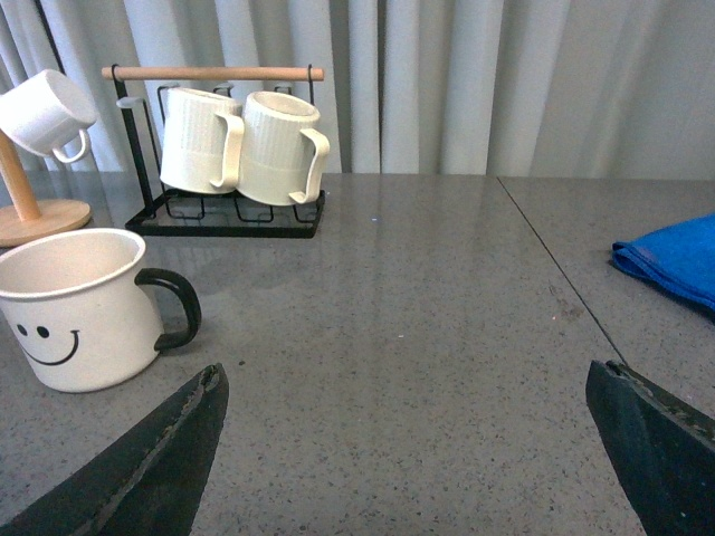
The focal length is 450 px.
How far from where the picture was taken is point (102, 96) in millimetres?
700

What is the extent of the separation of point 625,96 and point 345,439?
0.74 m

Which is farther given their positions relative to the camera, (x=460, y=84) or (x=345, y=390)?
(x=460, y=84)

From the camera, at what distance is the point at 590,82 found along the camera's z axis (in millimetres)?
700

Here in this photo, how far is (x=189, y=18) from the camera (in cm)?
64.6

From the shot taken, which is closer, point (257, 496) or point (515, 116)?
point (257, 496)

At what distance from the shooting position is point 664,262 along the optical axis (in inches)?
16.88

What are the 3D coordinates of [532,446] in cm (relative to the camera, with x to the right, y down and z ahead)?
(10.6, 10.5, 26.9)

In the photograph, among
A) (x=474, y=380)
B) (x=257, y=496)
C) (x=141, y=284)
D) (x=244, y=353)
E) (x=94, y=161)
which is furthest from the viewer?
(x=94, y=161)

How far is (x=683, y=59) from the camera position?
0.68 metres

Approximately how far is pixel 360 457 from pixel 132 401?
161 millimetres

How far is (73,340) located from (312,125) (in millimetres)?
288

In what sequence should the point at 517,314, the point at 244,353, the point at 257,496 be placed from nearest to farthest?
the point at 257,496 → the point at 244,353 → the point at 517,314

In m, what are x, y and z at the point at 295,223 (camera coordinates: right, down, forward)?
(-0.078, -0.062, 0.555)

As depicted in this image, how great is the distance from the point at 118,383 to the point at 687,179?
2.808ft

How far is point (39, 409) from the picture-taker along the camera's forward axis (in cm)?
29.5

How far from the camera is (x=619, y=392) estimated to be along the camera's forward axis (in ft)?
0.29

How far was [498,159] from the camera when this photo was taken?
0.75m

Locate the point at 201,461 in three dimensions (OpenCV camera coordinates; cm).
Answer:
(-3.0, 3.7, 8.6)

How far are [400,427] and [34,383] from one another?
0.861ft

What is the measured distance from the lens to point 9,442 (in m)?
0.27

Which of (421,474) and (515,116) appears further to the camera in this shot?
(515,116)

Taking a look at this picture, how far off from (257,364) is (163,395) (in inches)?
2.65
